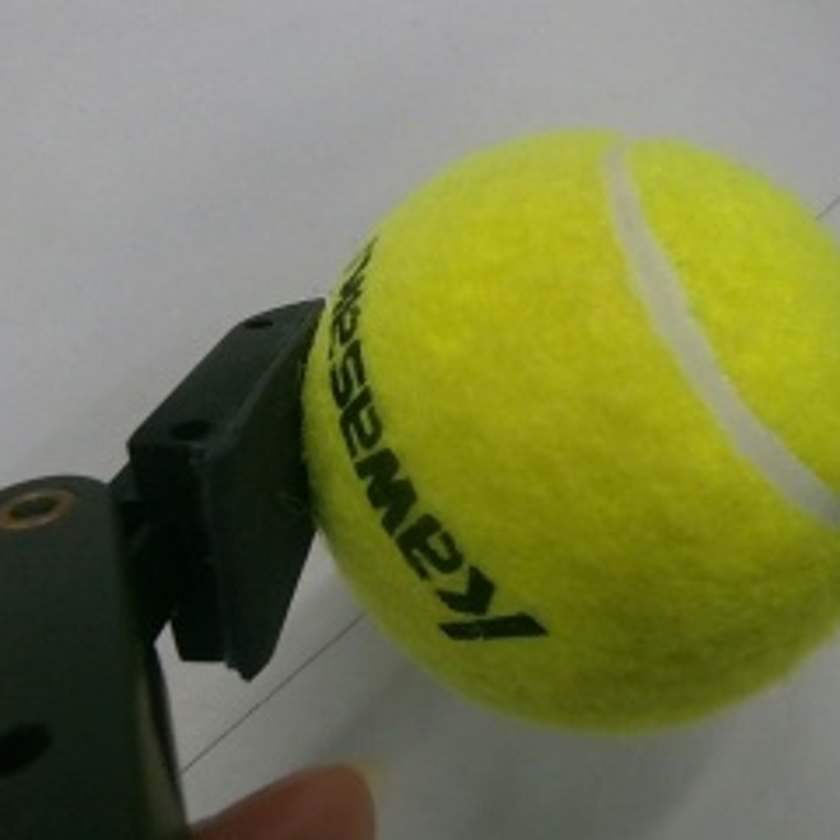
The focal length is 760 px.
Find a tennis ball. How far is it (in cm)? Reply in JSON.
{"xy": [603, 386], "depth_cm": 6.9}
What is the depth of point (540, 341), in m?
0.07
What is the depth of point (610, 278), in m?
0.07
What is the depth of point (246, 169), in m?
0.17
